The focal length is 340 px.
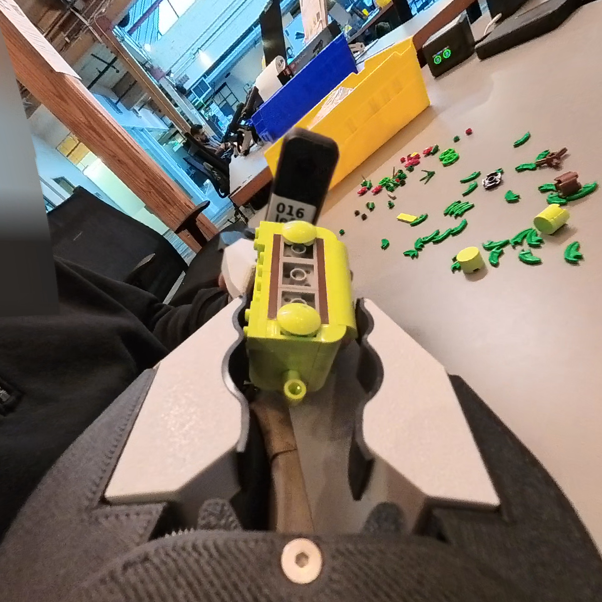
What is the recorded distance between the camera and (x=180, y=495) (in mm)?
60

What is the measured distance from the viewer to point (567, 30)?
465 mm

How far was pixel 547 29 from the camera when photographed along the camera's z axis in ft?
1.638

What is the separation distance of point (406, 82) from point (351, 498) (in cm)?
62.6

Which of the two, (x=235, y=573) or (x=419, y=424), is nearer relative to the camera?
(x=235, y=573)

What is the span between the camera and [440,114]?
547mm

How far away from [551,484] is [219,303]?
0.324 meters

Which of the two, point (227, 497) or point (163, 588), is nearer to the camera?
point (163, 588)

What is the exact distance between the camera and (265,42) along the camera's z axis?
2.447 meters

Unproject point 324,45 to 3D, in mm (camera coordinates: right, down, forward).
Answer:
(79, -836, 1189)

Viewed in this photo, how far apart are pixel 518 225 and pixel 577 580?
0.270 meters

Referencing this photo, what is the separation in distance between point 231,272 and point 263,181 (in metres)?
0.782

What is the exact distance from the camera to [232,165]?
5.571 ft

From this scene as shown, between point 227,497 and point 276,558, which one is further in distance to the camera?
point 227,497

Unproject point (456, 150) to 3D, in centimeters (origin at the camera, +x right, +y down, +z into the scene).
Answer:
(18.9, -18.0, 42.5)

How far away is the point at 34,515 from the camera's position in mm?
56

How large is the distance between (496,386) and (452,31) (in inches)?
28.22

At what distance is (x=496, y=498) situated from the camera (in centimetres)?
5.9

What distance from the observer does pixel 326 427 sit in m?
0.239

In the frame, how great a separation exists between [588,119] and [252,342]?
367 mm

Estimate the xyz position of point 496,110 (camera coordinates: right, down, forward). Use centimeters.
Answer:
(23.9, -22.9, 43.0)
